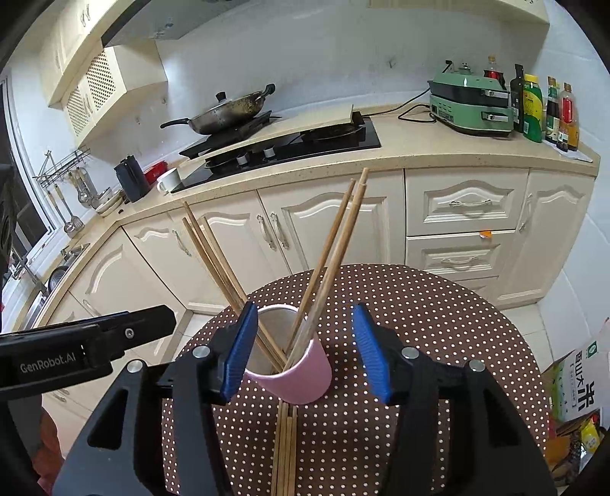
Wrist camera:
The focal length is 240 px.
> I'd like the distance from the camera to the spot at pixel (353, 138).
~25.1 inches
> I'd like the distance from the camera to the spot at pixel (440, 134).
~21.6 inches
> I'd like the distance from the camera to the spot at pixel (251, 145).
~26.7 inches
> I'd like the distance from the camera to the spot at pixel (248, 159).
~27.1 inches
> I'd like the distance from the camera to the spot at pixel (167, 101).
~37.6 inches
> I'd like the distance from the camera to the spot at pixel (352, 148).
~22.4 inches
